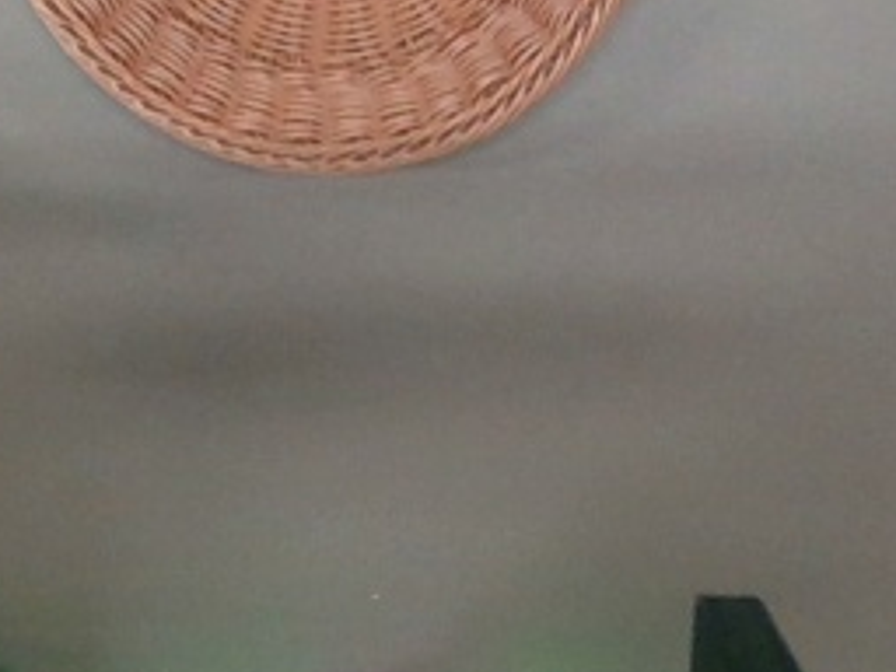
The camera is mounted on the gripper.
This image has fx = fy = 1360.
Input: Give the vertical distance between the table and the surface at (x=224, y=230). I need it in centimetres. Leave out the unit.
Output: 0.0
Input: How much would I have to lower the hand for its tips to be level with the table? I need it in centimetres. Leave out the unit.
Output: 50.7
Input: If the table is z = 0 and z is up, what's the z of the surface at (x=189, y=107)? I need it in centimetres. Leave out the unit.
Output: 4.6
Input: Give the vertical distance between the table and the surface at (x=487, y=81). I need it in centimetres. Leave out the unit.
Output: 4.0
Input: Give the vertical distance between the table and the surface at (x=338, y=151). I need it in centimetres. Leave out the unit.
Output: 4.8
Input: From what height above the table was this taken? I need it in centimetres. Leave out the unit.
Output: 65.0
